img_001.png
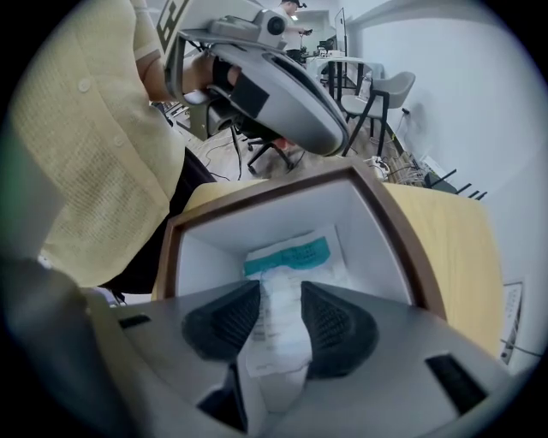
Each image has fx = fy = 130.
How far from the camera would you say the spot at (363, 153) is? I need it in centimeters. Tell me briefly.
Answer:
Somewhere near 107.7 cm.
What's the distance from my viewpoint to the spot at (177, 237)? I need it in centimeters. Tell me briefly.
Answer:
Maybe 7.7 cm.
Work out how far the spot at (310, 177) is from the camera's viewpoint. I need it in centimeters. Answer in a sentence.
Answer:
It's about 7.2 cm away.
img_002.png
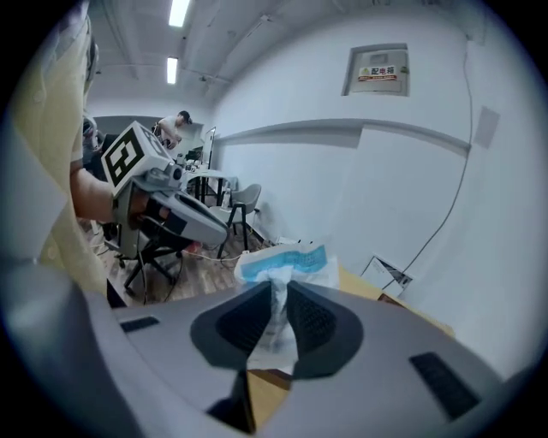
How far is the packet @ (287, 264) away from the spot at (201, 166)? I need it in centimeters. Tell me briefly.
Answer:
Around 282.6 cm.
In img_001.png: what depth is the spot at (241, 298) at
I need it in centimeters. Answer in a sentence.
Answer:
It's 7.6 cm away.
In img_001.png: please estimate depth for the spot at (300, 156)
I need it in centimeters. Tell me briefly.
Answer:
122.2 cm or so.
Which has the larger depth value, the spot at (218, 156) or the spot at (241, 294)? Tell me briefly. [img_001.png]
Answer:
The spot at (218, 156), by depth.
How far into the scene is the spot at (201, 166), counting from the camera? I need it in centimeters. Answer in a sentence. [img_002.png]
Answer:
That's 224.6 cm.
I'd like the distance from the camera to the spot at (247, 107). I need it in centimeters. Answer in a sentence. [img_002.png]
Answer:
Its depth is about 170.9 cm.
